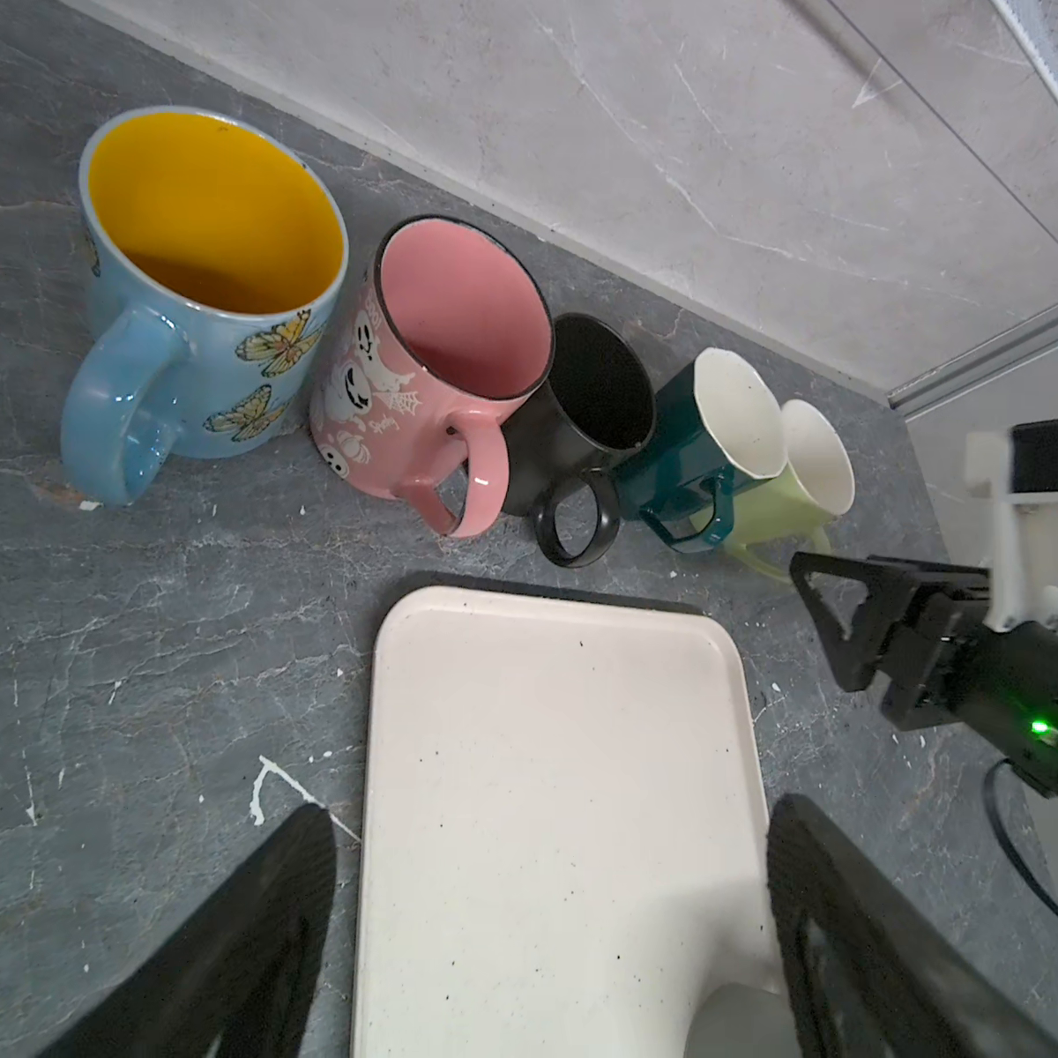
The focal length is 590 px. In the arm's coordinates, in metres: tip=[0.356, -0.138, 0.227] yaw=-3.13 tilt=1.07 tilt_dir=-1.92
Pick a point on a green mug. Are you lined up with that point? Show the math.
Green mug: at (805, 497)
Spot straight below the gripper: (278, 850)
Gap right in the picture ≈ 0.269 m
Gap up in the picture ≈ 0.188 m
Picture right, in the arm's axes = (cos(yaw), sin(yaw)) = (cos(-3.13), sin(-3.13)) = (-1.000, -0.012)
Picture up, in the arm's axes = (-sin(yaw), cos(yaw)) = (0.012, -1.000)
Move = gap right × picture right + gap up × picture up = 0.269 × (-1.000, -0.012) + 0.188 × (0.012, -1.000) = (-0.267, -0.191) m
Target = tip + move = (0.356, -0.138) + (-0.267, -0.191) = (0.089, -0.329) m
Length of the move = √((-0.267)² + (-0.191)²) = 0.328 m
Lined up (within 0.02 m)? 0.328 ≥ 0.02, so no
